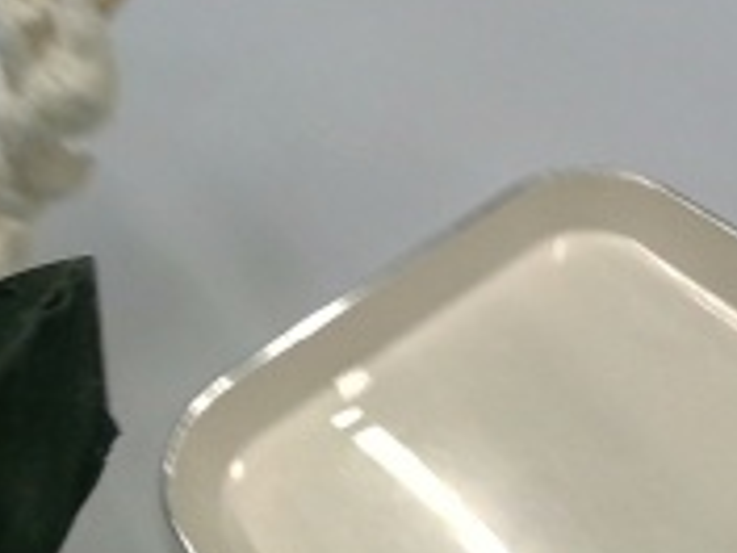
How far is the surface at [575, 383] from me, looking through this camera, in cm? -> Roughly 22.2 cm.
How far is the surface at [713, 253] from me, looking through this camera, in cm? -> Roughly 22.8 cm.
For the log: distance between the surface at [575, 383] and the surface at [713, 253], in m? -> Roughly 0.049 m.
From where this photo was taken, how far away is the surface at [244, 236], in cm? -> Roughly 28.4 cm.
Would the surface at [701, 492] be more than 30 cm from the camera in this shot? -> Nope.
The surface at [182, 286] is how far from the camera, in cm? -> Roughly 27.5 cm.
